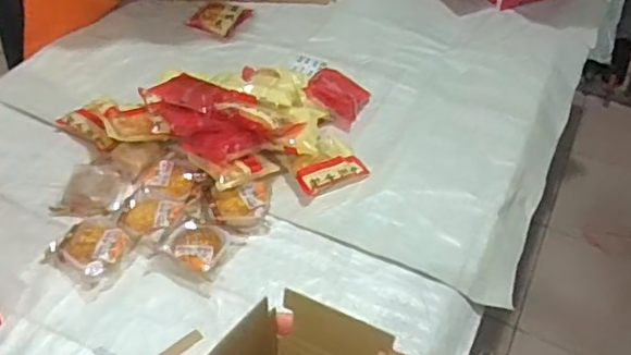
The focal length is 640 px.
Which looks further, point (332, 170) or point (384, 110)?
point (384, 110)

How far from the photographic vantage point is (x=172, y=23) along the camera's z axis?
1.457m

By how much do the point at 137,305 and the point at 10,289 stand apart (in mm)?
185

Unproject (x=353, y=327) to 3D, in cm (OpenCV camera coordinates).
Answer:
(2.3, 9.0, 38.6)

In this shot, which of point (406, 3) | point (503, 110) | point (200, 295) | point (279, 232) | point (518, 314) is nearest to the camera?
point (200, 295)

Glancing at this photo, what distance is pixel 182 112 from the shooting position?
1.054 m

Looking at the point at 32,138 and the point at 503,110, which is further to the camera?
the point at 503,110

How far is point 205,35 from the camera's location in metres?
1.431

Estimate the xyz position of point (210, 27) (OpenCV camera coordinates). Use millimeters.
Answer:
(-237, -338, 1452)

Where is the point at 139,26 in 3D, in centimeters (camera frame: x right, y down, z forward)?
(-38.6, -33.1, 140.9)

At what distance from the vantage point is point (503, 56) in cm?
143.2

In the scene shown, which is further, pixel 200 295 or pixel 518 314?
pixel 518 314

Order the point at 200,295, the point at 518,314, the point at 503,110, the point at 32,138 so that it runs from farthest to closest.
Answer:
the point at 518,314 → the point at 503,110 → the point at 32,138 → the point at 200,295

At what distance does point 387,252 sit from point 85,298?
0.465m

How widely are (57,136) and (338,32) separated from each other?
0.663 m

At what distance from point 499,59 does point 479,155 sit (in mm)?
339

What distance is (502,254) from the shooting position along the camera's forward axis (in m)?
1.052

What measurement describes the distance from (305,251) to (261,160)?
0.181 m

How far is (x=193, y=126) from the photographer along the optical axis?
1.056 meters

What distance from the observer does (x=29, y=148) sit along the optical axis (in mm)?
1152

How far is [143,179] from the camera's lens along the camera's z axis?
105.5 cm

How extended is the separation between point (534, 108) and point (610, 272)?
80.4 centimetres

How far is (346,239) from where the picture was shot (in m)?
1.058
